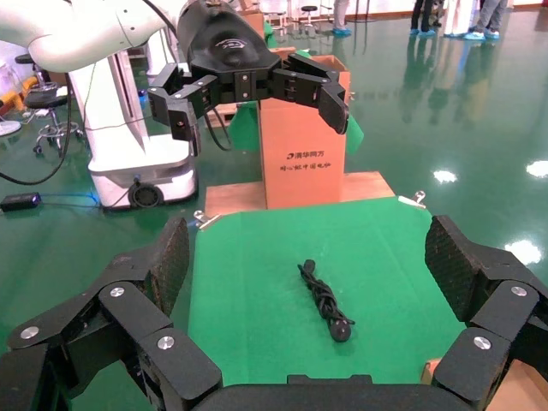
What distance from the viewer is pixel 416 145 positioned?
4.344 feet

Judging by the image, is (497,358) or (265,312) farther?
(265,312)

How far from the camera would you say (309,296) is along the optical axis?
73.6 centimetres

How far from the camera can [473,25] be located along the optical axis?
10.304 feet

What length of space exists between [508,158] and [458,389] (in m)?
1.361

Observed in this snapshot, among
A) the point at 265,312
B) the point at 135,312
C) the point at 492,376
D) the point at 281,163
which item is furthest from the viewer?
the point at 281,163

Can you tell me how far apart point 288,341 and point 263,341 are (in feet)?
0.148

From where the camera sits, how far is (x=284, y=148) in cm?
90.7

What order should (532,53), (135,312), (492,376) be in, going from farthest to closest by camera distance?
(532,53) → (135,312) → (492,376)

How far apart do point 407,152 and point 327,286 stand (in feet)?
2.413

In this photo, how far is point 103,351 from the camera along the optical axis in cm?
9.7

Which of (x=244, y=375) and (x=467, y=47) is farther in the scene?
(x=467, y=47)

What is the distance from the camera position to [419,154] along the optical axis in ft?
4.108

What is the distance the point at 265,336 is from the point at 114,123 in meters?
0.665

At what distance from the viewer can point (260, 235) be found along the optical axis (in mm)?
910

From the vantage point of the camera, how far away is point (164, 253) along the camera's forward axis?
0.119 m

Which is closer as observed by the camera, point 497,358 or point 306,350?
point 497,358

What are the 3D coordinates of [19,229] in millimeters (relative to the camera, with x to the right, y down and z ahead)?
(-673, 65, 1000)

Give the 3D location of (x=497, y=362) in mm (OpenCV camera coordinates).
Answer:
(45, 32, 73)

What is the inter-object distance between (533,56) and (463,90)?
40.18 inches

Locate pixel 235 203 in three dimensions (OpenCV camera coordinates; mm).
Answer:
(-108, -6, 1042)

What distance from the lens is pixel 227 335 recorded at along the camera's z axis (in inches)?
26.35

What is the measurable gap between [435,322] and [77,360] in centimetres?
69.0
